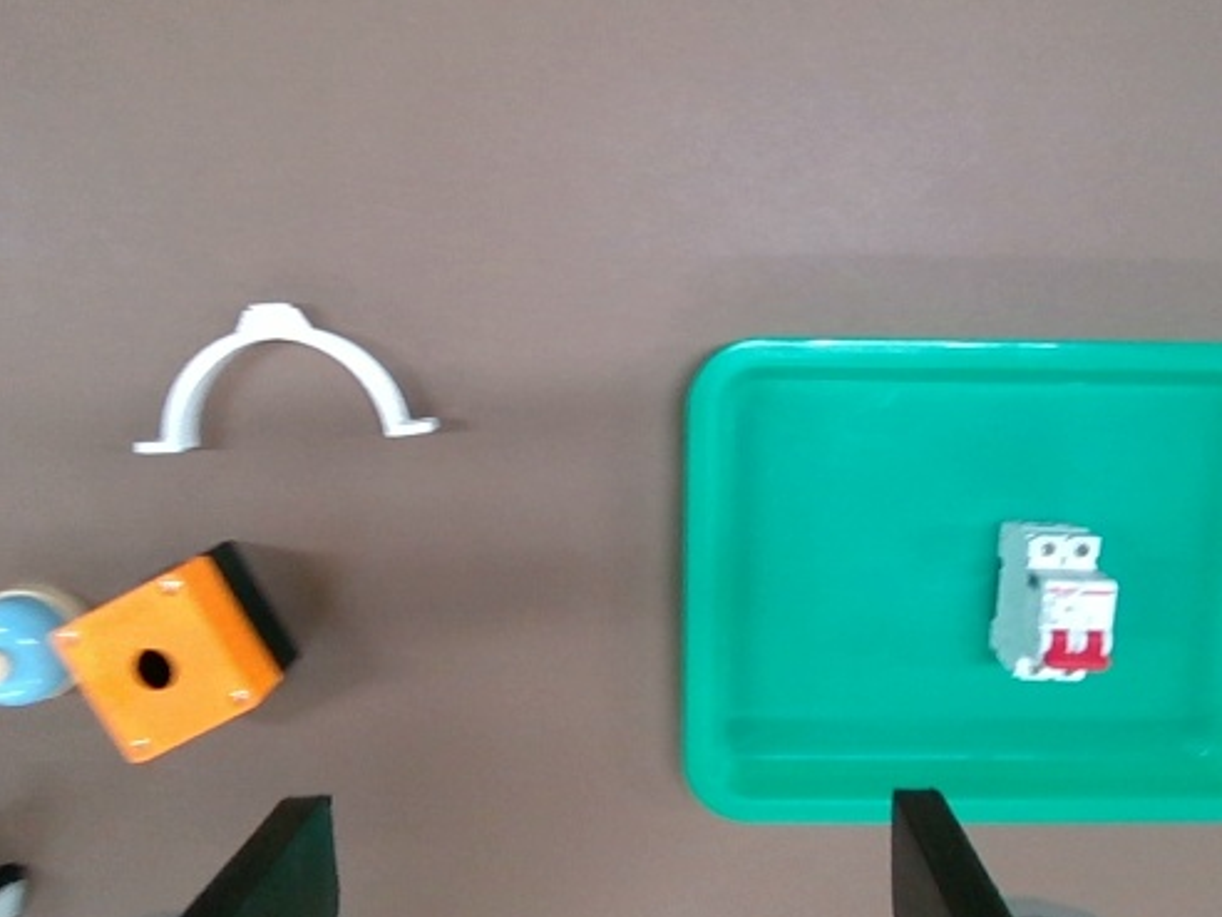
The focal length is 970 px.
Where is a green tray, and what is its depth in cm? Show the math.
Pixel: (860, 470)
Opposite edges: (1009, 344), (1009, 818)
Apparent span = 818 - 344 = 474 px
Physical span ~ 26.0 cm
Distance = focal length * physical span / apparent span = 970 * 26.0 / 474 = 53.2 cm
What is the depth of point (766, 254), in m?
0.496
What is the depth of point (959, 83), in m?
0.481
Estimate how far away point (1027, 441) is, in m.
0.516
